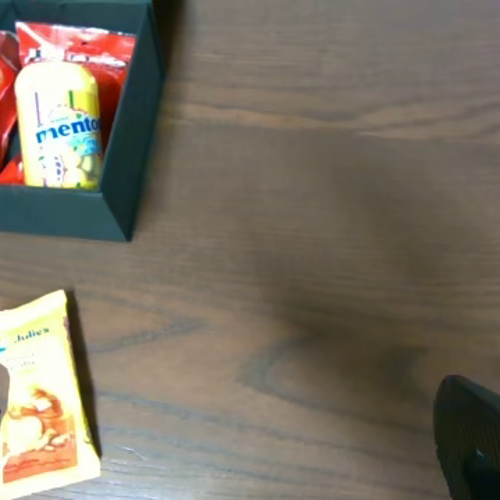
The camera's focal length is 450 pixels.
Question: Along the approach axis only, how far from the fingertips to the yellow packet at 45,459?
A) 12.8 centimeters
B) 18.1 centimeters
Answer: A) 12.8 centimeters

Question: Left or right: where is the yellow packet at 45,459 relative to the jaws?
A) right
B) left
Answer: B) left

